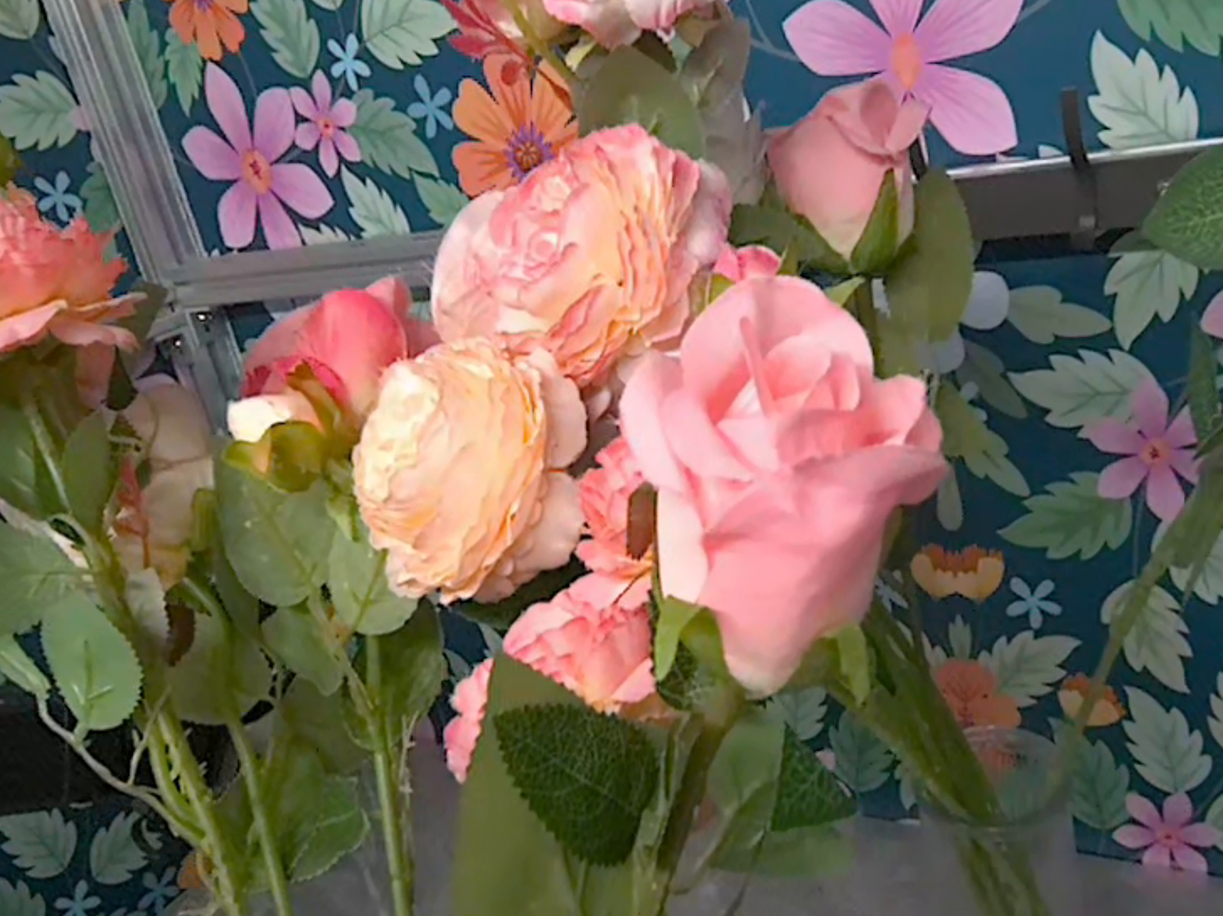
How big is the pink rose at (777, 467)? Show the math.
Real size ≈ 5.0 cm
Endpoints: (677, 350), (873, 581)
Apparent size = √((873 − 677)² + (581 − 350)²) = 303 px
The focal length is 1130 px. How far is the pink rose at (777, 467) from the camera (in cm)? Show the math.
Depth = focal length × real size ÷ apparent size = 1130 × 5.0 ÷ 303 = 18.6 cm
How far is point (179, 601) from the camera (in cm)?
34.4
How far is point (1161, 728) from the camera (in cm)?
69.0
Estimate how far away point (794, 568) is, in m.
0.175
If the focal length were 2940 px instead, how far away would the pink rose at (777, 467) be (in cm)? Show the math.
Depth = focal length × real size ÷ apparent size = 2940 × 5.0 ÷ 303 = 48.5 cm
